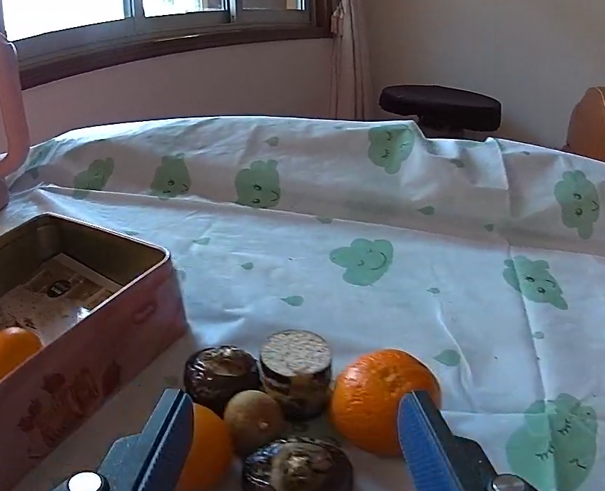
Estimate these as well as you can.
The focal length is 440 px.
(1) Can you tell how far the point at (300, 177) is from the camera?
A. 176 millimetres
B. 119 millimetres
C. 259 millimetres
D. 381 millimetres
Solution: D
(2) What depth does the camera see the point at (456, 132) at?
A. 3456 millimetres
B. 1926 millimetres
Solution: B
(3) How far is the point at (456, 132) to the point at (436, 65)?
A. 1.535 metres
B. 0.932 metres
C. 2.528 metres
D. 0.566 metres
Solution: D
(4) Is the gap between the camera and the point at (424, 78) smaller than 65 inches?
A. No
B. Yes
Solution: A
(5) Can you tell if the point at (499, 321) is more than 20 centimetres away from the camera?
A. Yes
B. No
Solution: A
